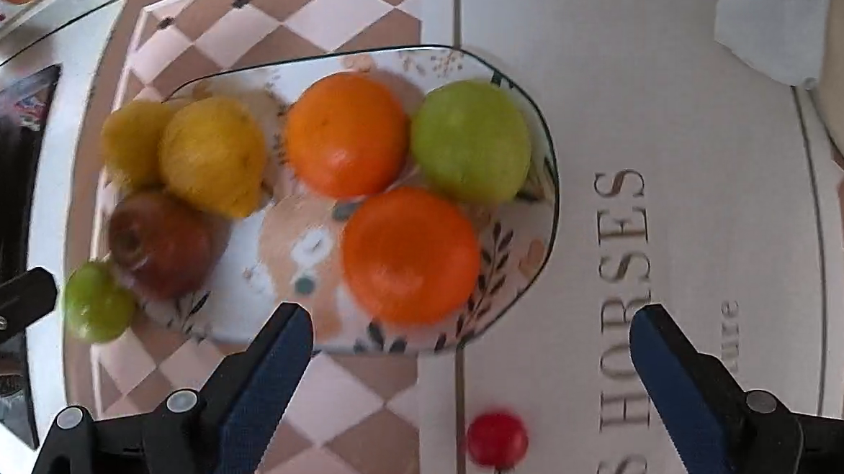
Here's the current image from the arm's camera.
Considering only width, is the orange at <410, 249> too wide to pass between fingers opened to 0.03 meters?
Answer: yep
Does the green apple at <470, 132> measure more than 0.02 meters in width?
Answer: yep
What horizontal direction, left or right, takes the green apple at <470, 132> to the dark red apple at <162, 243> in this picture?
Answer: left
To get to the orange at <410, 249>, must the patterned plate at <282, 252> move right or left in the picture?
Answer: right
